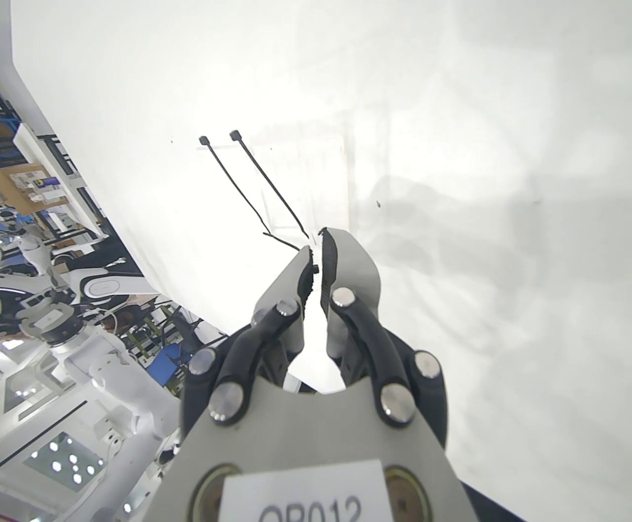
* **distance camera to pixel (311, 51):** 0.120 m.
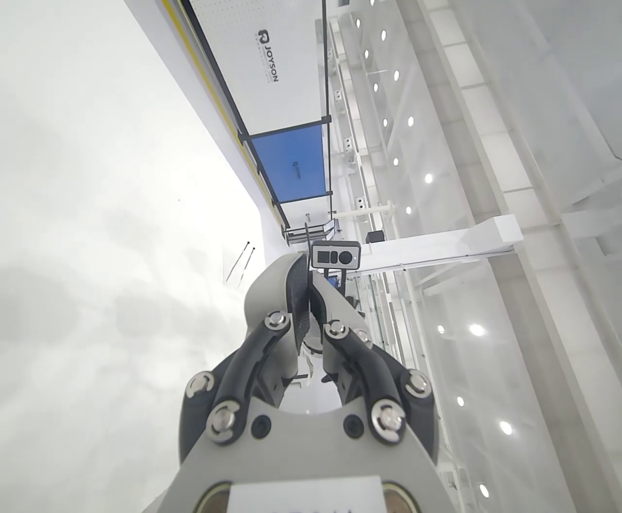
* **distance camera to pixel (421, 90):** 3.734 m.
